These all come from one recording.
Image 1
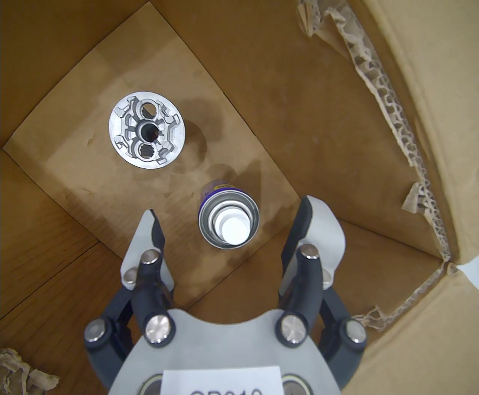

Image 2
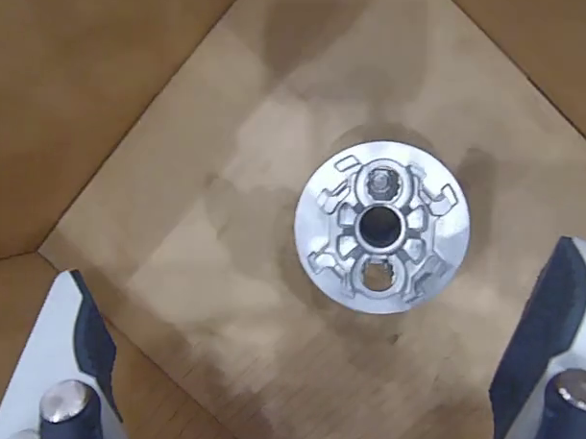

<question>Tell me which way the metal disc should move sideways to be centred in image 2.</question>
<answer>left</answer>
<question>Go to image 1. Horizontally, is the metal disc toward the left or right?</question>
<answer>left</answer>
